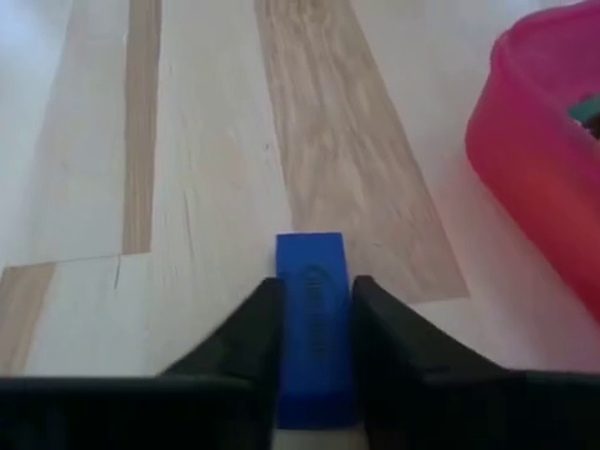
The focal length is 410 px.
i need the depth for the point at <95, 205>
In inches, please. Approximately 4.8 in.
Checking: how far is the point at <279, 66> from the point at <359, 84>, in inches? Approximately 1.2 in.
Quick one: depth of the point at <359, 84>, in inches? Approximately 6.0 in.
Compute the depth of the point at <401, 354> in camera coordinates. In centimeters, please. Approximately 7.0 cm.
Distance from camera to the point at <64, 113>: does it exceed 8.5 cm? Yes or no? Yes.
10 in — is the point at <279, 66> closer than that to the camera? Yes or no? Yes.
